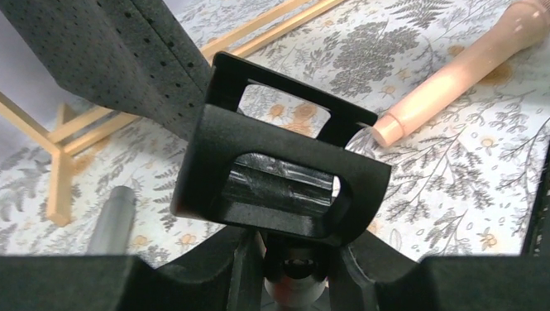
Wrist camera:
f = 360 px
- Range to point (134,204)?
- 41.7 centimetres
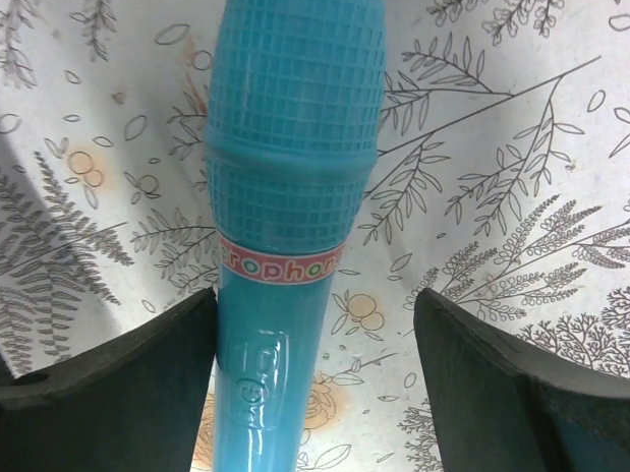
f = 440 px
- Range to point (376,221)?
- 14.7 centimetres
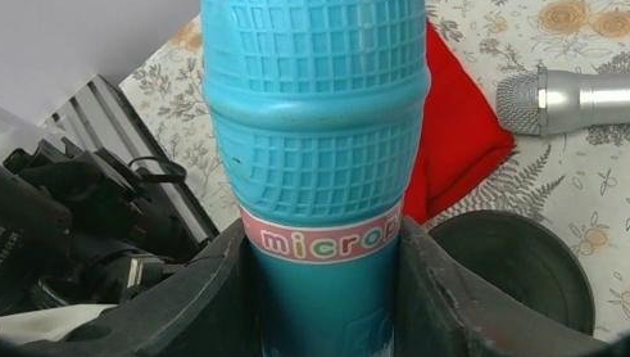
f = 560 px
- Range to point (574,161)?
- 38.6 centimetres
